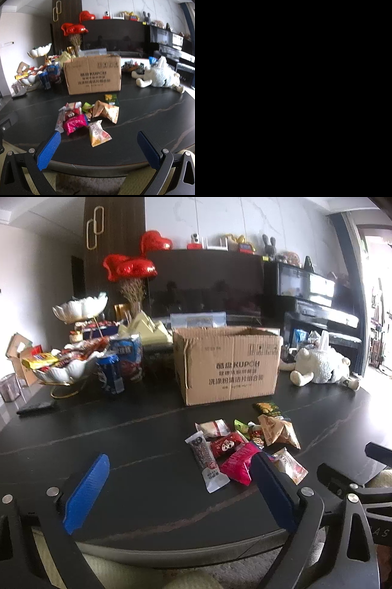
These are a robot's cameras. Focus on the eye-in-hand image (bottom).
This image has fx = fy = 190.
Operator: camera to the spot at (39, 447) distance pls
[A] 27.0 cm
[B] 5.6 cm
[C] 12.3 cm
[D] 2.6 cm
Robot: [A]
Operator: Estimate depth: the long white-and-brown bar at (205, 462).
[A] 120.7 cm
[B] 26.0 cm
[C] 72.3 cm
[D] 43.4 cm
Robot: [B]
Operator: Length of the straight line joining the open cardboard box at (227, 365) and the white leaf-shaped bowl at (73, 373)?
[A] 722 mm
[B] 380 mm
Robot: [B]
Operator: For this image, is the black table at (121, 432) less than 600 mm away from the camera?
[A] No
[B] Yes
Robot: [B]
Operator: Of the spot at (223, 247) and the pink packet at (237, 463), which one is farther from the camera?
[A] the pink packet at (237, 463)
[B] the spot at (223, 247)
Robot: [B]
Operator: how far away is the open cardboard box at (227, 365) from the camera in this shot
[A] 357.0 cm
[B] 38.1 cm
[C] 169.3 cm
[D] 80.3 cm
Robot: [B]
